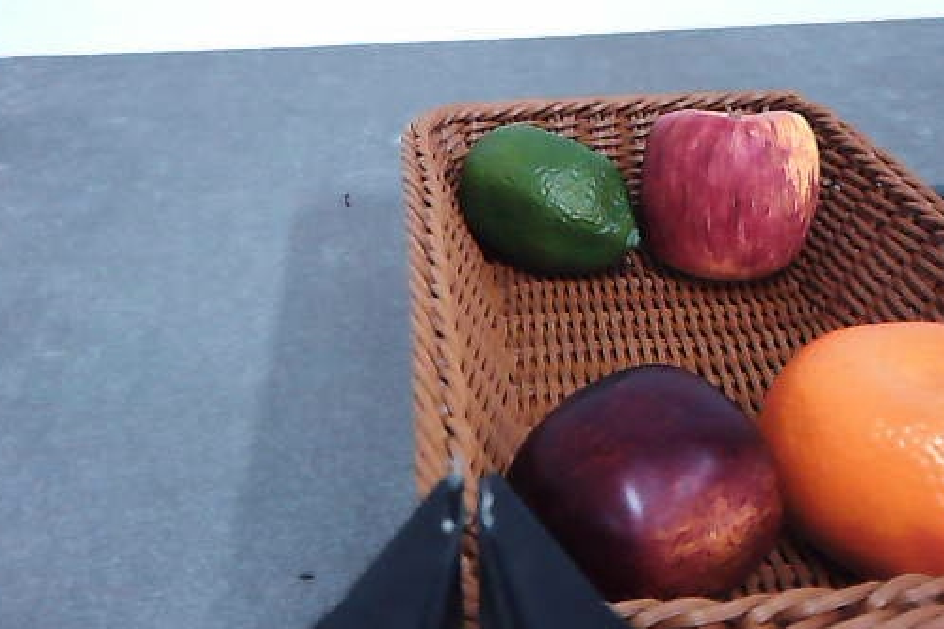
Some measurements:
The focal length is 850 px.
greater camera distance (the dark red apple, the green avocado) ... green avocado
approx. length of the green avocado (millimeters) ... 83
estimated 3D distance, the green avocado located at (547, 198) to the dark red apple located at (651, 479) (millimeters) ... 171
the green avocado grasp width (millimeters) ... 59
